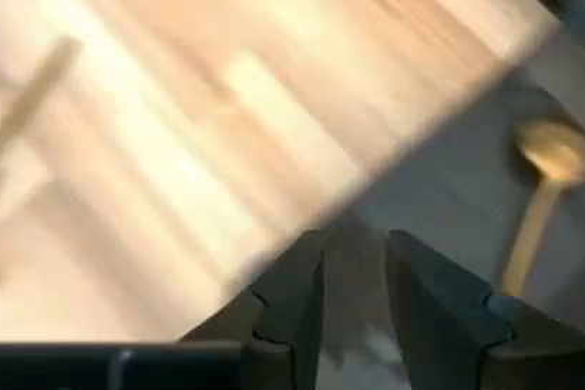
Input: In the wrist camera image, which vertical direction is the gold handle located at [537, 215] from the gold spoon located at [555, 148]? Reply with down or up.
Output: Down
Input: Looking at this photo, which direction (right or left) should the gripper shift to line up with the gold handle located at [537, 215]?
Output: Right
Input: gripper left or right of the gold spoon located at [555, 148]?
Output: Left
